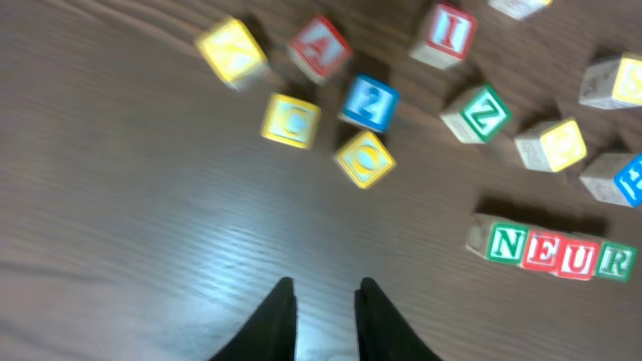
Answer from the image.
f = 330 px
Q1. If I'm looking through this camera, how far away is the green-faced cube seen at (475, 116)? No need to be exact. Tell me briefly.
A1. Depth: 23 centimetres.

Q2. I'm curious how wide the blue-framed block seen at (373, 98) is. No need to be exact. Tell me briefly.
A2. Close to 3 centimetres.

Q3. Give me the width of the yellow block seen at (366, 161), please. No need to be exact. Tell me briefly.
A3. Around 3 centimetres across.

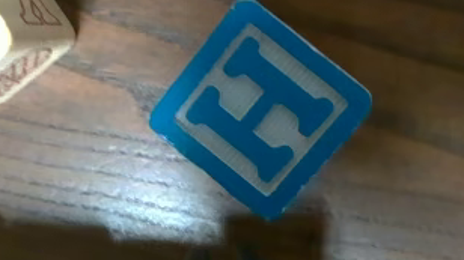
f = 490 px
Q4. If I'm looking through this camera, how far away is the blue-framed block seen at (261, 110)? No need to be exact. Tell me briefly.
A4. Depth: 9 centimetres.

